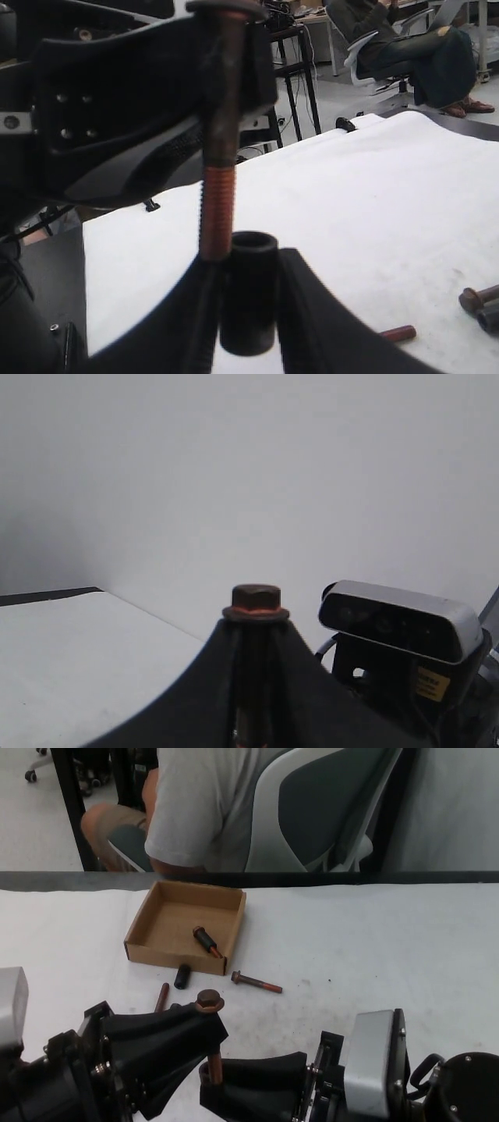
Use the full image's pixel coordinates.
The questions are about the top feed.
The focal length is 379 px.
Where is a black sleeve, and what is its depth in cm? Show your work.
Pixel: (248, 292)
Edges: (244, 356), (256, 231)
Apparent span = √((256 - 244)² + (356 - 231)²) = 126 px
Real span ≈ 3.5 cm
Depth = focal length · real span / apparent span = 379 · 3.5 / 126 = 10.5 cm
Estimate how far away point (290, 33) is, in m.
1.926
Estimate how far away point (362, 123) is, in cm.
75.9
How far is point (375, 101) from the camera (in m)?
3.207
